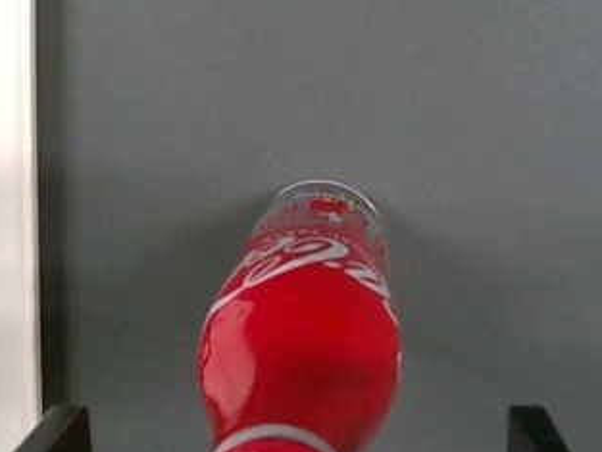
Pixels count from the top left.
I want to know how far the upright small red coke bottle at 295,362 is from the camera.
Answer: approximately 6.3 inches
Compute the depth of the spot at pixel 504,139 in camera coordinates.
Answer: approximately 11.0 inches
Is the camera more than 8.9 inches away from the spot at pixel 531,229? (Y/N)
Answer: Y
Estimate depth: the spot at pixel 349,177.
Answer: approximately 11.3 inches
Depth estimate for the spot at pixel 512,424, please.
Answer: approximately 5.2 inches
Determine whether the spot at pixel 237,66 is located at a distance greater than 20 inches from the camera. (Y/N)
Answer: N
what is distance between the spot at pixel 504,139 and the upright small red coke bottle at 295,362
Answer: approximately 6.2 inches
how far away is the spot at pixel 85,47 from the camera in this shot
Answer: approximately 10.9 inches
